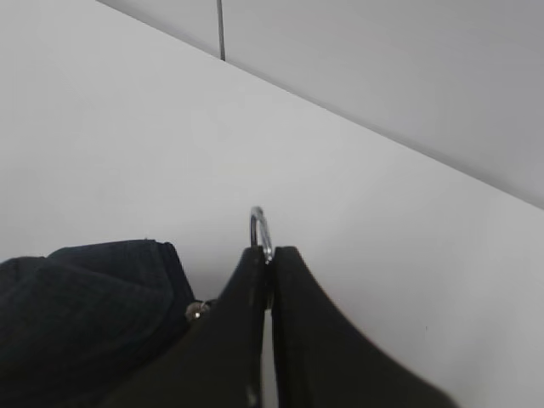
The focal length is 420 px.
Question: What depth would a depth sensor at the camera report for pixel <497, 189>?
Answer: Maybe 33.3 cm.

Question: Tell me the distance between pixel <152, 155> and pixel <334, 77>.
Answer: It's about 16.8 cm.

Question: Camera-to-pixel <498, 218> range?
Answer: Depth: 30.3 cm.

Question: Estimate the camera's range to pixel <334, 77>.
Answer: 36.3 cm, roughly.

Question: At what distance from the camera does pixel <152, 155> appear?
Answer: I'd estimate 34.3 cm.

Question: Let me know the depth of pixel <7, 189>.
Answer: About 31.9 cm from the camera.

